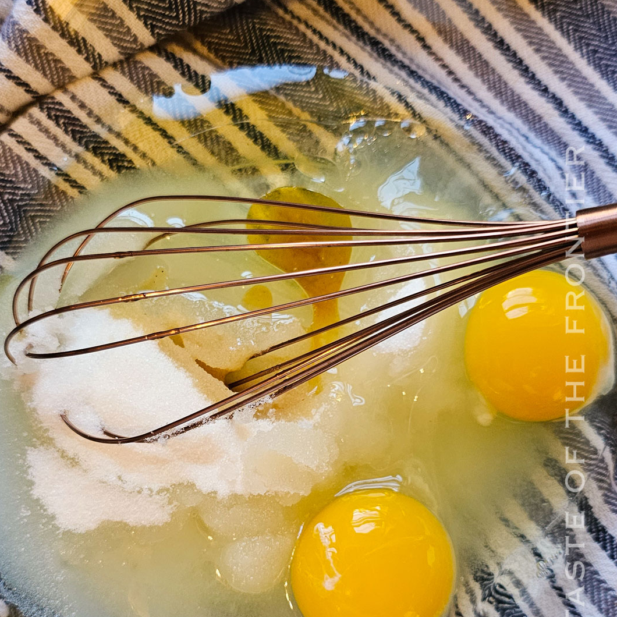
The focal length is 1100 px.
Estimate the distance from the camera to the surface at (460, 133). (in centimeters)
28.8 centimetres
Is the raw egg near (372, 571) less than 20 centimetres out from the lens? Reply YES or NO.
NO
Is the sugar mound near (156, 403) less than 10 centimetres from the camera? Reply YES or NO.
NO
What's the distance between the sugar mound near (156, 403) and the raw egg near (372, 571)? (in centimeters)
6.5 centimetres
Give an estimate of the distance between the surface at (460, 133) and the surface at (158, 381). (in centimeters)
10.2 centimetres
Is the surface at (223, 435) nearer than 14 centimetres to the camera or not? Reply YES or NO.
NO
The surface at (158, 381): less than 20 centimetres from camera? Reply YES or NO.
NO
